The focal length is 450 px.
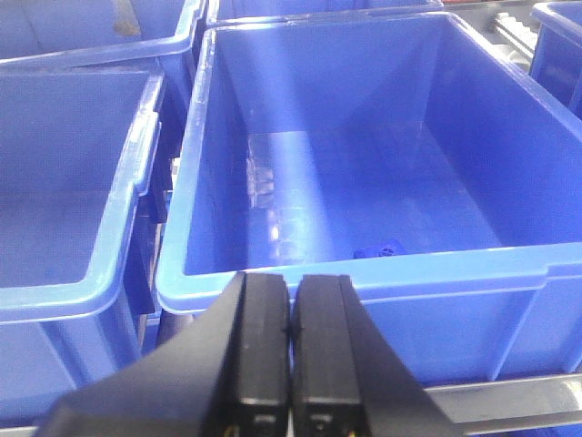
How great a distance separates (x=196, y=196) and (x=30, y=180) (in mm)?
366

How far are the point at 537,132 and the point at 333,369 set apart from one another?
44.0cm

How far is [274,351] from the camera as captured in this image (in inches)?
3.55

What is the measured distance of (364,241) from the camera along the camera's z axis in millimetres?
528

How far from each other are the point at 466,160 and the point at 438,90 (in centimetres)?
12.9

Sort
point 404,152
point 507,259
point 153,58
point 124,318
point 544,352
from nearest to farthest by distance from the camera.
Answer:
1. point 507,259
2. point 124,318
3. point 544,352
4. point 153,58
5. point 404,152

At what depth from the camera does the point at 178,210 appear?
330 mm

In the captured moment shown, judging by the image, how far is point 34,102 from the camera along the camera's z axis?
0.545 metres

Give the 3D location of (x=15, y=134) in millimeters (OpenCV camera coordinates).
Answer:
(-329, -80, 564)

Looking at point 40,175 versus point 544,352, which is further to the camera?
point 40,175

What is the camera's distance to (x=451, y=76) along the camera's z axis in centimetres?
62.0

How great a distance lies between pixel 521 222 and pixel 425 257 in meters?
0.249

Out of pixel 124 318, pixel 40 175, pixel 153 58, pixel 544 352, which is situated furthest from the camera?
pixel 40 175

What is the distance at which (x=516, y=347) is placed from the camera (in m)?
0.355

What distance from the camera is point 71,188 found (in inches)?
24.07

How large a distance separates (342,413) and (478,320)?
0.937 ft

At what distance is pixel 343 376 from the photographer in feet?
0.257

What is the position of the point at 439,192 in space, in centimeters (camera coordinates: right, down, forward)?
(20.7, -0.8, 58.9)

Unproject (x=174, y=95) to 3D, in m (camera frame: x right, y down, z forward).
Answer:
(-0.133, -0.129, 0.563)

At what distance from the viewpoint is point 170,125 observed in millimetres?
528

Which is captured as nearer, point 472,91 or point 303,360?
point 303,360

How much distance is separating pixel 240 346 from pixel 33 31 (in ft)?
2.967
